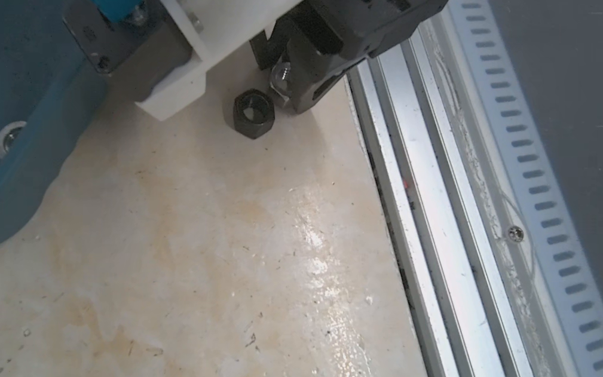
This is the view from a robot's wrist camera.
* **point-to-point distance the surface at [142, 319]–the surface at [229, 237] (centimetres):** 6.0
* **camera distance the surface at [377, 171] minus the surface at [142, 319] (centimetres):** 7.3
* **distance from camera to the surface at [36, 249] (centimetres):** 18.9
